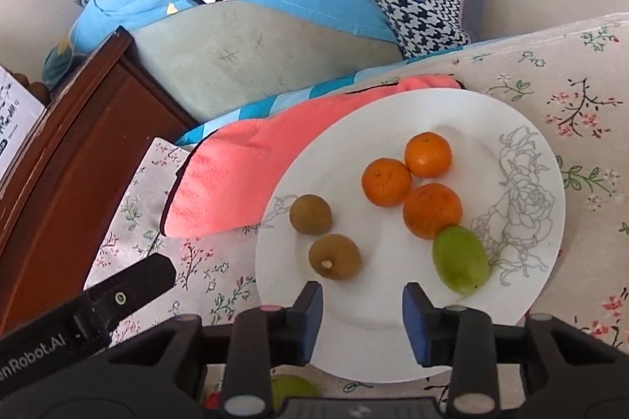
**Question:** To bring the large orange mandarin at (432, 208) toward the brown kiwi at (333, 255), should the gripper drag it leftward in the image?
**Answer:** yes

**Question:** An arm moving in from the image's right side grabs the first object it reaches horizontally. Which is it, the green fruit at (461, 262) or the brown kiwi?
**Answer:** the green fruit

